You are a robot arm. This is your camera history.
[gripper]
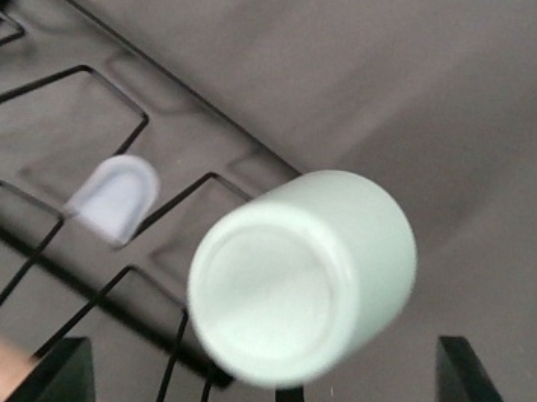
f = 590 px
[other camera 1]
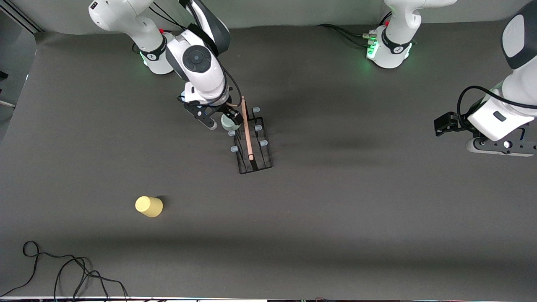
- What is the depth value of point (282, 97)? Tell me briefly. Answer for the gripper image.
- That's 319 millimeters.
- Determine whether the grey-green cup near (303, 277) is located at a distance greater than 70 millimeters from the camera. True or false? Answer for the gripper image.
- True.
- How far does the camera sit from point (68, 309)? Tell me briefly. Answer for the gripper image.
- The camera is 352 millimeters from point (68, 309).
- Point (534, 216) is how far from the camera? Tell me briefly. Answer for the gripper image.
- I'd estimate 342 millimeters.
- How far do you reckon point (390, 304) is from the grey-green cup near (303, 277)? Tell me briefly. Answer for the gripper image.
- I get 43 millimeters.
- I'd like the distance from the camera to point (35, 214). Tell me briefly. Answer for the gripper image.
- Somewhere near 337 millimeters.
